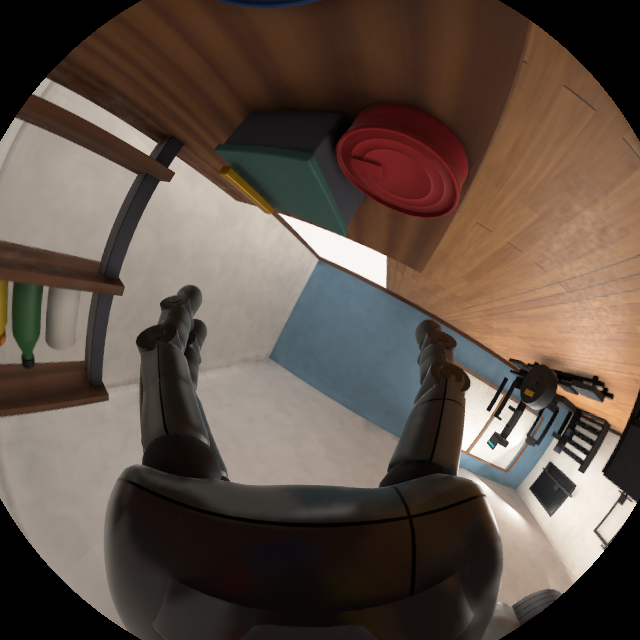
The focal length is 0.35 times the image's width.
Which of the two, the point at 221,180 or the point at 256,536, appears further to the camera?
the point at 221,180

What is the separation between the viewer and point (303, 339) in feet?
19.53

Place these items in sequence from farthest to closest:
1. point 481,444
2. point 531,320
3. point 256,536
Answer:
point 481,444
point 531,320
point 256,536

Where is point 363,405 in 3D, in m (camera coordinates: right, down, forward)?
(1.137, 2.235, 5.406)

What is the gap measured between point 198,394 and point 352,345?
12.441 feet

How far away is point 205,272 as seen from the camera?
2.77m

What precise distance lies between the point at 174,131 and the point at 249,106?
190 millimetres

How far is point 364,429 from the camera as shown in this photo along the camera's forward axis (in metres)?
4.78

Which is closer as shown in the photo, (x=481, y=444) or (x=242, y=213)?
(x=242, y=213)

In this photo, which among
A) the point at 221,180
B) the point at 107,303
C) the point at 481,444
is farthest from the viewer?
the point at 481,444

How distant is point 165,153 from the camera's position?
8.47 inches

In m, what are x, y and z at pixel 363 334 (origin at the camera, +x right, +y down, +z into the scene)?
(1.099, 0.366, 5.497)

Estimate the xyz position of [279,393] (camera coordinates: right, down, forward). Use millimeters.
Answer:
(-885, 1606, 4592)

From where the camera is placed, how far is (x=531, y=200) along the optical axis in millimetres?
598

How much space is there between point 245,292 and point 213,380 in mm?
1752

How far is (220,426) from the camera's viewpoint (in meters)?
2.71

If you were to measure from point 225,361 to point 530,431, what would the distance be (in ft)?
28.13

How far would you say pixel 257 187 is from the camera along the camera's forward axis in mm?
201

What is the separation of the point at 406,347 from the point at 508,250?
14.204 ft

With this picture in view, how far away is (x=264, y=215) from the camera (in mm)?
3205

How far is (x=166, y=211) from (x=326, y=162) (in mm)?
2558

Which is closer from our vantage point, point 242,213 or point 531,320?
point 531,320

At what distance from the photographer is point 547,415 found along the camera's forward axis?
11.983ft
